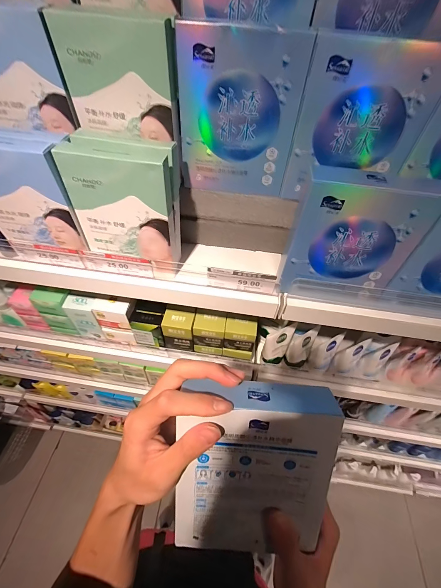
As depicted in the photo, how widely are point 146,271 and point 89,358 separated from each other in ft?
1.642

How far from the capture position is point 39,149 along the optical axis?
28.5 centimetres

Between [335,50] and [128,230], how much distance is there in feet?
0.978

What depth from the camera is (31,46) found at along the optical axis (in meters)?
0.306

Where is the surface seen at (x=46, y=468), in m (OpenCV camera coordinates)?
(-0.905, 0.909, 1.385)

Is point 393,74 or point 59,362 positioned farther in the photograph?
point 59,362

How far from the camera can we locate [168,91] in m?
0.296

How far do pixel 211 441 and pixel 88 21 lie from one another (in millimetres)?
412

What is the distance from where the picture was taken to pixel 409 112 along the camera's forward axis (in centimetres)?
29.0

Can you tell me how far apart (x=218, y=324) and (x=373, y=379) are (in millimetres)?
365

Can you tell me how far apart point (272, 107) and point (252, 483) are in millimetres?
399

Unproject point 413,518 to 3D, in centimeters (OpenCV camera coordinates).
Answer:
(95.6, 111.5, 131.9)

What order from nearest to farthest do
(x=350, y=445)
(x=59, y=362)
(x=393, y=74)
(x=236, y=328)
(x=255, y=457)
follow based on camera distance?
(x=255, y=457), (x=393, y=74), (x=236, y=328), (x=59, y=362), (x=350, y=445)

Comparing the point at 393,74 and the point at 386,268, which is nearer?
the point at 393,74

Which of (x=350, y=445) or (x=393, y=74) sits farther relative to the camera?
(x=350, y=445)

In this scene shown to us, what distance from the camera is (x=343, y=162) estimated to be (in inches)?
13.29

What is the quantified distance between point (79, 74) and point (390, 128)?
0.357 m

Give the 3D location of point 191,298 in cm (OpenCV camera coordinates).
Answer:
(-5.3, 0.9, 47.6)

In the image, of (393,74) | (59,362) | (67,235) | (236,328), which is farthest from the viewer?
(59,362)

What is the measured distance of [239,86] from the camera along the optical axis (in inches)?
11.76

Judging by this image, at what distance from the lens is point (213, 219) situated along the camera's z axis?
1.409 ft

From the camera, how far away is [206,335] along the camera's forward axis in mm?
539

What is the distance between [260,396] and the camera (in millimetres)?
235
